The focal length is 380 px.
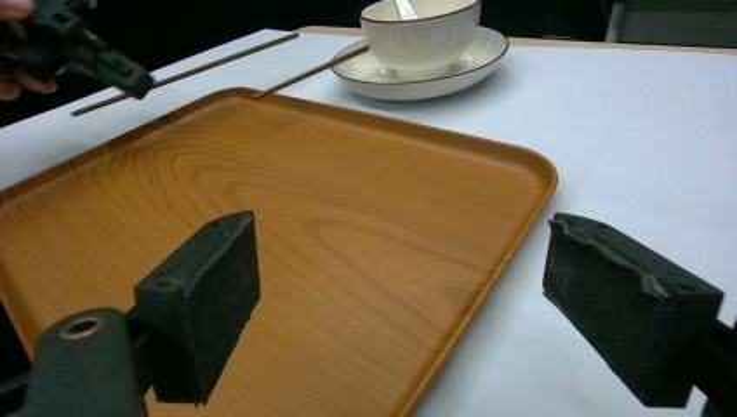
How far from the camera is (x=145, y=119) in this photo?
17.27 inches

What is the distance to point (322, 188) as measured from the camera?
267mm

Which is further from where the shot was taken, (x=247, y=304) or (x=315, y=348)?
(x=315, y=348)

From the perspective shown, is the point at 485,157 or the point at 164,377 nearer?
the point at 164,377

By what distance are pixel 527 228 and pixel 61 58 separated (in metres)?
0.400

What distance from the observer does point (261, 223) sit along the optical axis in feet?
0.808

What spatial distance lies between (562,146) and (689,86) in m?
0.148

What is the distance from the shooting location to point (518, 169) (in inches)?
9.85

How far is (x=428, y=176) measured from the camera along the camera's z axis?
260mm

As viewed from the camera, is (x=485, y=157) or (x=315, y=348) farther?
(x=485, y=157)

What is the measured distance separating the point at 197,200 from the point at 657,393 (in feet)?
0.913

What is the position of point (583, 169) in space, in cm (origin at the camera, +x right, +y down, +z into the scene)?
(14.2, -2.6, 24.9)

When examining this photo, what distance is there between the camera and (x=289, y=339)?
0.175 meters

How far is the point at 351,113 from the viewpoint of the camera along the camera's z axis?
335mm

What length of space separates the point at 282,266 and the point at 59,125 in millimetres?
438

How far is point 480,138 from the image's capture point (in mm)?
270

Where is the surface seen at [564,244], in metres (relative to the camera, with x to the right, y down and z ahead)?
(0.046, 0.009, 0.089)

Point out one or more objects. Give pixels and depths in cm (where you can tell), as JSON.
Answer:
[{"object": "bowl", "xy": [421, 33], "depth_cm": 32.7}, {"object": "plate", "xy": [487, 54]}, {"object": "tray", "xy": [348, 216], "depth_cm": 23.8}]
